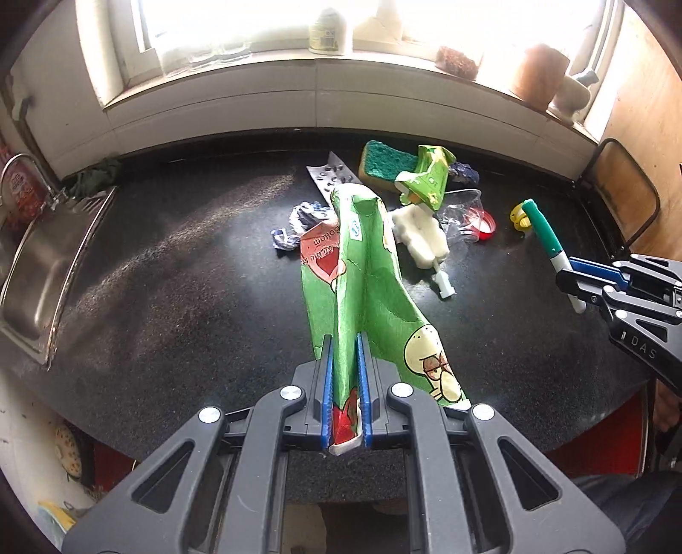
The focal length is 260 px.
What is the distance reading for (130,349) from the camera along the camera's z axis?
0.236 metres

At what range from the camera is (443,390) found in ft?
0.340

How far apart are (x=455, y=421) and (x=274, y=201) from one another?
357 mm

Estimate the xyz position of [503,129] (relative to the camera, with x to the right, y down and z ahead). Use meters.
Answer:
(0.307, -0.280, 0.370)

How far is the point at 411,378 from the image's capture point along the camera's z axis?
111 millimetres

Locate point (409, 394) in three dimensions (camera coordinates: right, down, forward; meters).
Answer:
(0.021, 0.037, 0.075)

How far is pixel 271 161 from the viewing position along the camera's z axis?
0.408 m

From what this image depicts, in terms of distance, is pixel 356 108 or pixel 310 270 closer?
pixel 310 270

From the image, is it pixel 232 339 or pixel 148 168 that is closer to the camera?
pixel 232 339

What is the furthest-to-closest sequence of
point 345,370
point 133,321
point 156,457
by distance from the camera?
1. point 133,321
2. point 345,370
3. point 156,457

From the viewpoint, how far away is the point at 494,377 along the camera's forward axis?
0.251m

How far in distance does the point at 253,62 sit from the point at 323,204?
26.7 centimetres

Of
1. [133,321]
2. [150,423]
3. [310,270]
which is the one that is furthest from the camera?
[133,321]

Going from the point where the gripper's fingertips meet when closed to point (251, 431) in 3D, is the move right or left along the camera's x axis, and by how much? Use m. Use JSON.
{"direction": "left", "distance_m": 0.024}

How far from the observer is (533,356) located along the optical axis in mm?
264

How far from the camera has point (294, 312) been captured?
28.0 cm

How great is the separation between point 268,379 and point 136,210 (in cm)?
37.9

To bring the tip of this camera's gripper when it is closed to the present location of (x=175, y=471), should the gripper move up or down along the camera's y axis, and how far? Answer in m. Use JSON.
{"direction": "down", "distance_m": 0.017}

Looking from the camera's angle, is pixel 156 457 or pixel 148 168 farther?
pixel 148 168

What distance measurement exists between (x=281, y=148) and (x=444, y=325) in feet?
1.282

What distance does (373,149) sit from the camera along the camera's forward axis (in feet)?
1.143

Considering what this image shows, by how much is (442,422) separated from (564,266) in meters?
0.167

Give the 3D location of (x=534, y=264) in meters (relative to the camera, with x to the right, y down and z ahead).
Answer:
(0.307, -0.020, 0.337)

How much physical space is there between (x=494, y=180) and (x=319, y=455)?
0.538 meters

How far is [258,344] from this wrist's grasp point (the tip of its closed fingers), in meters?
0.159

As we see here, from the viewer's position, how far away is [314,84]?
33.0cm

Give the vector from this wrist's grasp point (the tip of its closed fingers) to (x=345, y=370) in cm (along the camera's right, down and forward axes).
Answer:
(0.1, 0.3, -3.0)
